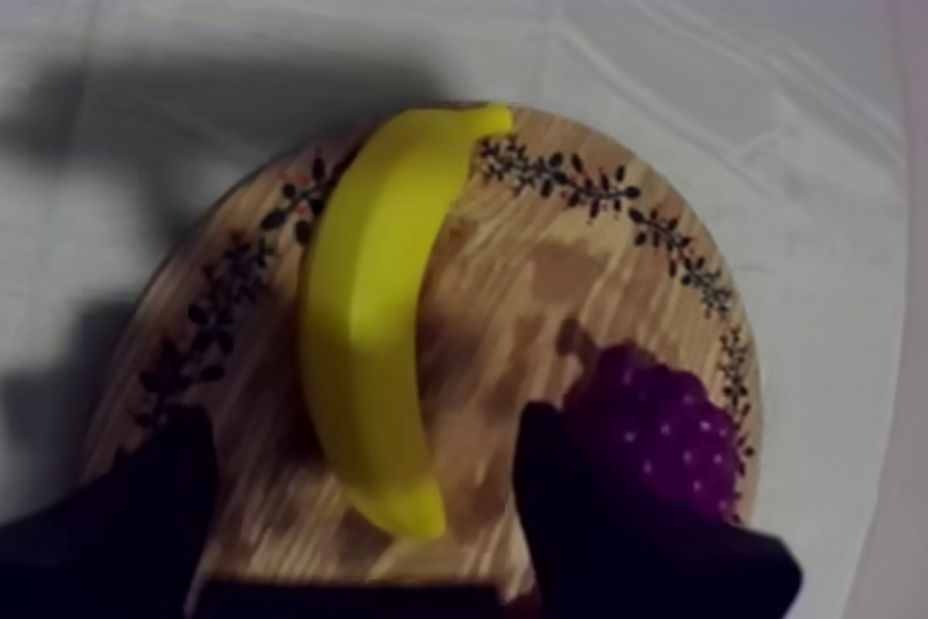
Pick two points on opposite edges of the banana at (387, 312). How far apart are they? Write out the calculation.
Real span ≈ 12.2 cm
Opposite edges: (356, 507), (421, 110)
Span in the image = √((421 - 356)² + (507 - 110)²) = 402 px
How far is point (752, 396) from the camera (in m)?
0.275
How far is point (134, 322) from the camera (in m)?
0.174
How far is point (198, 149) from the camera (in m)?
0.190
